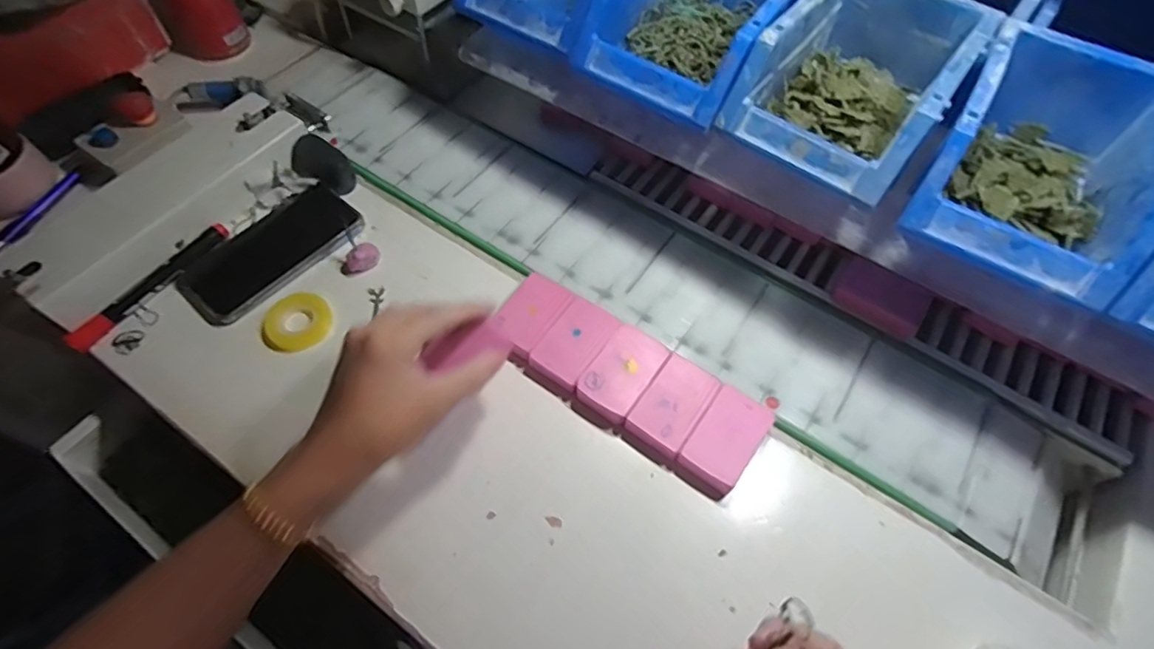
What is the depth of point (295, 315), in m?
0.466
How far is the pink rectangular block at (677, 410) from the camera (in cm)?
43.0
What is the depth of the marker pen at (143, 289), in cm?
47.4
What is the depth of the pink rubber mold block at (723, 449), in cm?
41.7
